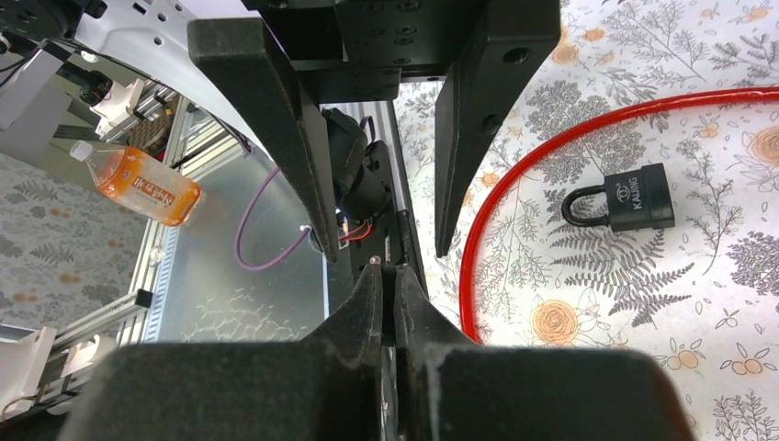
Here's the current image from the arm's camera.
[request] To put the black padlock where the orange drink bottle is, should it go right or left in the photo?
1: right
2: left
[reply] 2: left
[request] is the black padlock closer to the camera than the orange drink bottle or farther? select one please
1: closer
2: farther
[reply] 1: closer
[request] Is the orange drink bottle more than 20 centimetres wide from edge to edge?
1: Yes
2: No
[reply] 2: No
